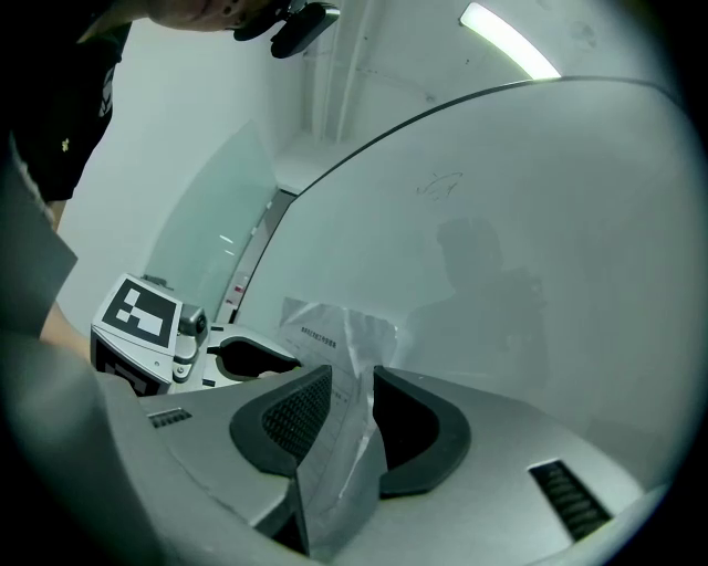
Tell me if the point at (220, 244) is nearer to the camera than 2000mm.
Yep.
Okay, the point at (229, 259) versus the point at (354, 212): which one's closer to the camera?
I'd say the point at (354, 212).
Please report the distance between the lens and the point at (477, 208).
The point at (477, 208) sits about 113mm away.
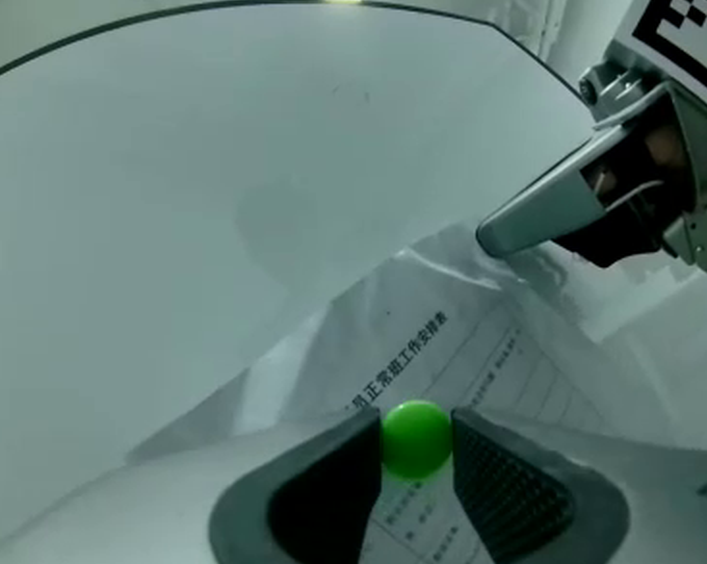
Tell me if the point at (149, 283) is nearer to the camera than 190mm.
Yep.
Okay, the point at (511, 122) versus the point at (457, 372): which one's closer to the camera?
I'd say the point at (457, 372).
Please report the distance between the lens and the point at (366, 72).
The point at (366, 72) sits about 247mm away.
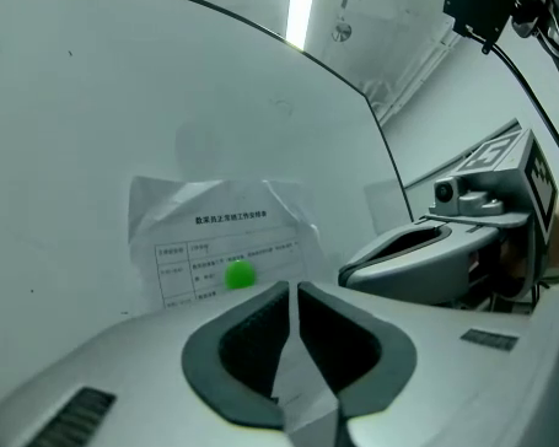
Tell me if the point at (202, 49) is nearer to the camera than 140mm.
Nope.
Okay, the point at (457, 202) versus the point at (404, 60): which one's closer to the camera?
I'd say the point at (457, 202).
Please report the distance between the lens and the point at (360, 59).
The point at (360, 59) sits about 1791mm away.
